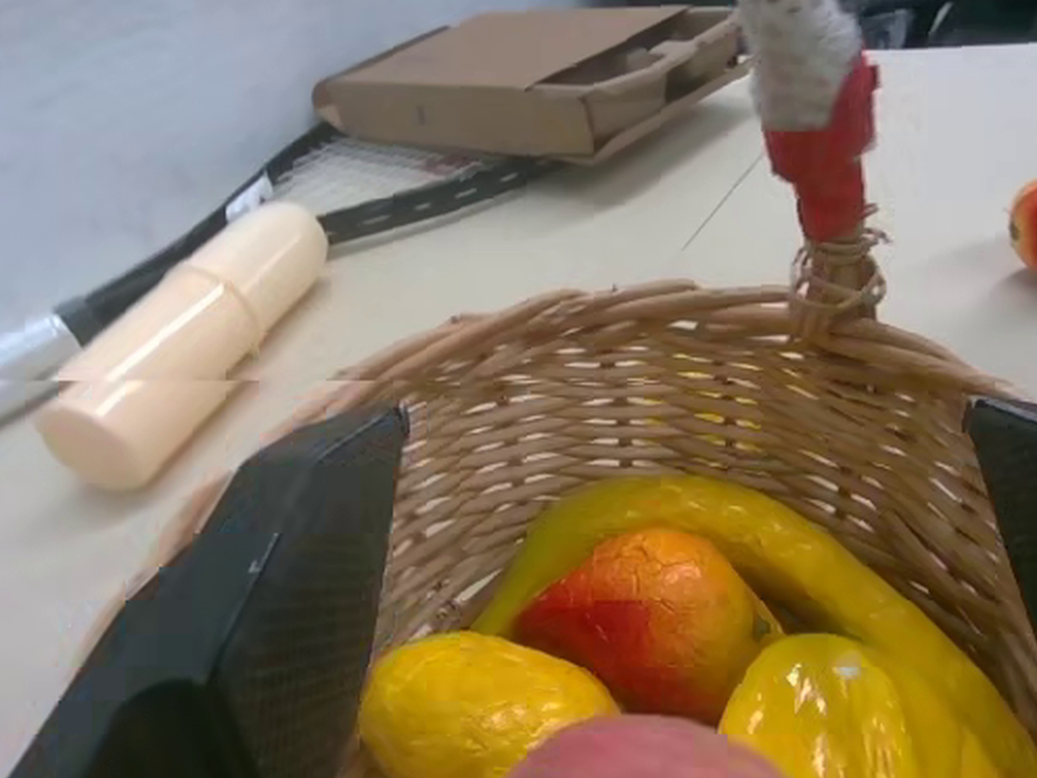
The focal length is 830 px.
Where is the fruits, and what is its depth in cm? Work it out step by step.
Location: (647, 620)
Opposite edges: (606, 685), (699, 538)
Size in the image = √((699 - 606)² + (685 - 538)²) = 174 px
Actual size ≈ 4.4 cm
Depth = focal length × actual size / size in the image = 830 × 4.4 / 174 = 21.0 cm
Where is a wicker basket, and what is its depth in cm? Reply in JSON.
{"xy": [657, 390], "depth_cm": 24.7}
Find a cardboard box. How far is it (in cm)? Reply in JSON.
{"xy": [534, 74], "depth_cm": 57.6}
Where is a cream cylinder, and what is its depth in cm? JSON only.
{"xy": [178, 356], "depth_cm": 39.9}
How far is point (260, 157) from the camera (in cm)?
67.1
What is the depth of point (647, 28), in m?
0.61
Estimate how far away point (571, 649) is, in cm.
20.6
